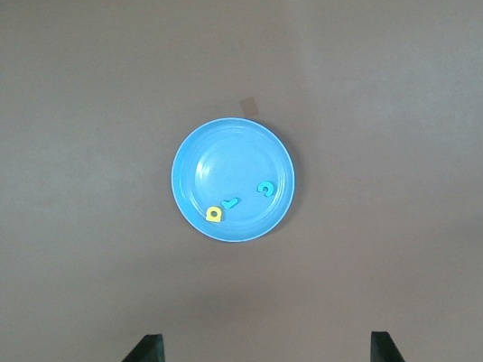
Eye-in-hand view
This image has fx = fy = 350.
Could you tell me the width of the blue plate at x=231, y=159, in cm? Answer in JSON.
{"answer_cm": 19.7}
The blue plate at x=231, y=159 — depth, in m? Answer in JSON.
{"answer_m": 0.569}
